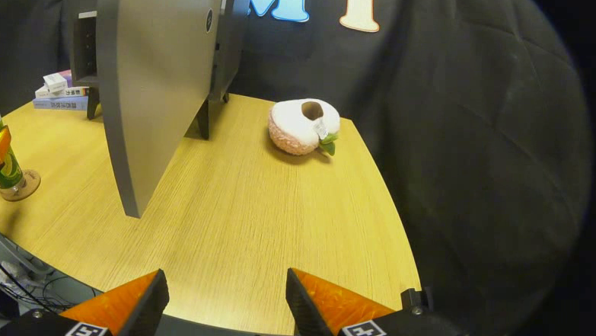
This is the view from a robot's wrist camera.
Prompt: which is deeper the point at 194,56 or the point at 406,266
A) the point at 194,56
B) the point at 406,266
Response: B) the point at 406,266

Prompt: I'd like the distance from the camera to the point at 285,12.
A) 741 mm
B) 463 mm
C) 289 mm
Response: A) 741 mm

Prompt: I need the actual distance from the point at 113,301 to the point at 285,12, not the on-screen one.
A) 1920 mm
B) 991 mm
Response: B) 991 mm

Prompt: Order the point at 429,171 and the point at 36,222 by distance to the camera: which is closest?
A) the point at 36,222
B) the point at 429,171
Response: A) the point at 36,222

Prompt: Estimate the camera's range to the point at 113,301.
A) 53 mm
B) 36 mm
C) 77 mm
Response: C) 77 mm

Prompt: Estimate the distance from the camera to the point at 376,226.
A) 279 mm
B) 453 mm
Response: B) 453 mm

